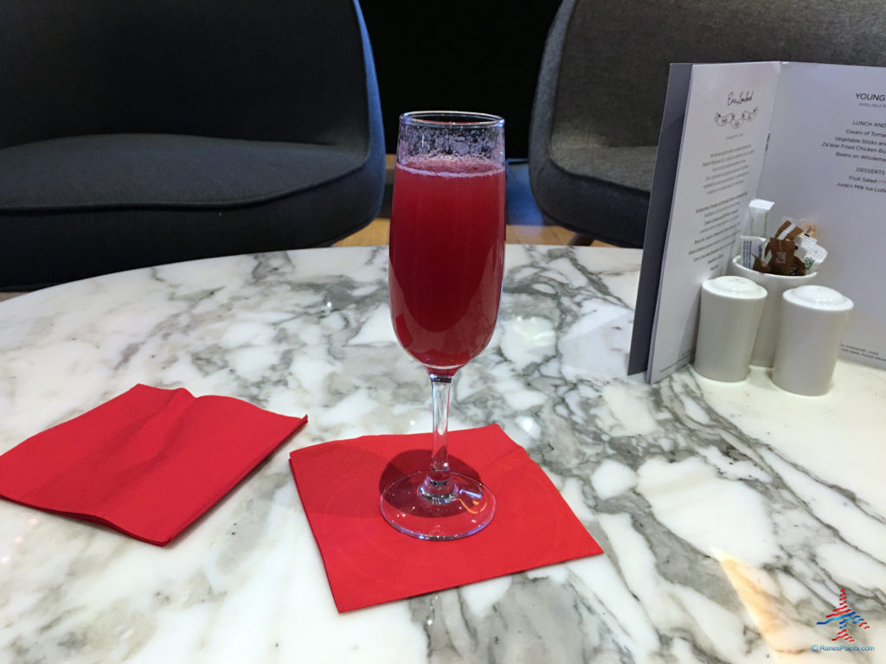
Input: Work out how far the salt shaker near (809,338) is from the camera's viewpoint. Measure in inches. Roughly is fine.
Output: 24
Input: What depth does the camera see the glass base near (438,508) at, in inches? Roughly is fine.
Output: 20
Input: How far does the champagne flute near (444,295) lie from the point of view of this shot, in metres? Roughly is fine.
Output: 0.50
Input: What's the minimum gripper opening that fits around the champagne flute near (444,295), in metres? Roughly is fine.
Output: 0.05
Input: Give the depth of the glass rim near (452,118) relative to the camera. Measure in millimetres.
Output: 502
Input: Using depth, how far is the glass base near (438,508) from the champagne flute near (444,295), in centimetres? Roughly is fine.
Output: 10
